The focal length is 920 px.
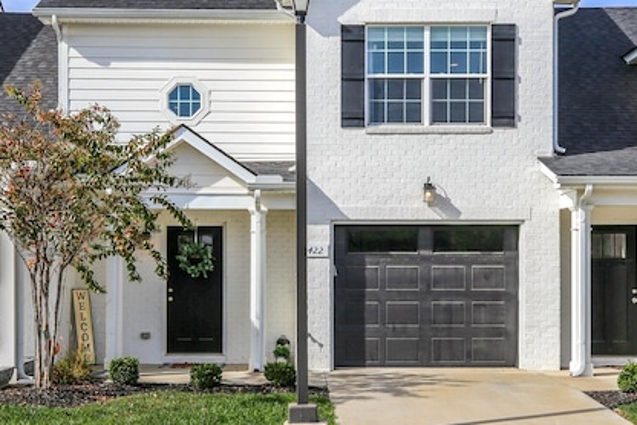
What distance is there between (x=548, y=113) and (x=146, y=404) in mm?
7524

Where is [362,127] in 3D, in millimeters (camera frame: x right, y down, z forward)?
(680, -1322, 14272)

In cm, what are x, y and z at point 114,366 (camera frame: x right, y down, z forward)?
(-274, 207, 1256)

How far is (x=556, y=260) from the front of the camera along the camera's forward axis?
14.2 metres

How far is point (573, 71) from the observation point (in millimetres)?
16954

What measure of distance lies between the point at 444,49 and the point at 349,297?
416 cm

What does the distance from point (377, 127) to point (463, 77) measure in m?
1.55

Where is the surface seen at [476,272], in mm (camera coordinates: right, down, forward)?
(2501, 954, 14441)

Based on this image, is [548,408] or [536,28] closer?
[548,408]

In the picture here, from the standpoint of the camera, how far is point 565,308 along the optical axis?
1457 cm

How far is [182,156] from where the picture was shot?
13.8 metres

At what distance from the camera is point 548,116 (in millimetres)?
14222

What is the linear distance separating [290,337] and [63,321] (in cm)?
364

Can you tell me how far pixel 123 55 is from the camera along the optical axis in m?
15.1

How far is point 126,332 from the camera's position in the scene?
15082 mm

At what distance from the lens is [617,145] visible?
14.6 metres

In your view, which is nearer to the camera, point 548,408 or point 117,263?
point 548,408

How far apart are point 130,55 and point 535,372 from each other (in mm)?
8196

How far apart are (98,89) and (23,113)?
1458 millimetres

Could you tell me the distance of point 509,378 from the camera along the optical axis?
13395mm

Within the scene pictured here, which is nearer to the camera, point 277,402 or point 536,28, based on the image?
point 277,402
